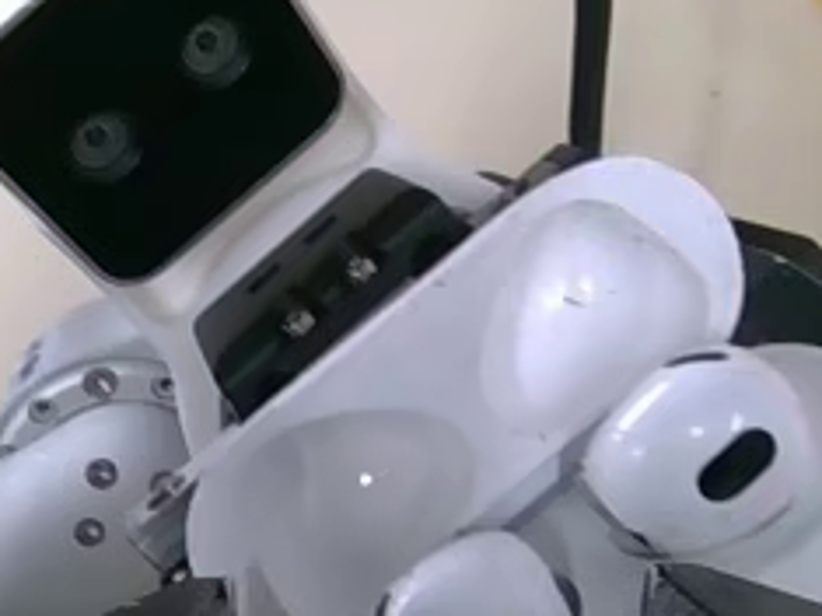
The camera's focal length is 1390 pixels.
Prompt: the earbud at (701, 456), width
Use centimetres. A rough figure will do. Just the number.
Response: 2

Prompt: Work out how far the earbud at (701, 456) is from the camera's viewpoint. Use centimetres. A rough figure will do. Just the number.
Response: 12

